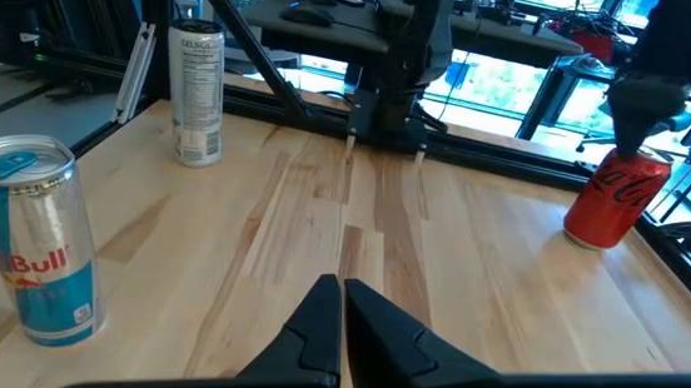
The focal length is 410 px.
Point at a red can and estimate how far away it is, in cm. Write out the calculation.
Pixel: (625, 184)
Edges: (582, 244), (649, 151)
Apparent size = sqrt((649 - 582)^2 + (244 - 151)^2) = 115 px
Actual size ≈ 12.5 cm
Depth = focal length * actual size / apparent size = 410 * 12.5 / 115 = 44.6 cm
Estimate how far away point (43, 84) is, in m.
2.377
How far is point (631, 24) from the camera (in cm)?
237.8
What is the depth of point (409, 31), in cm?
53.9
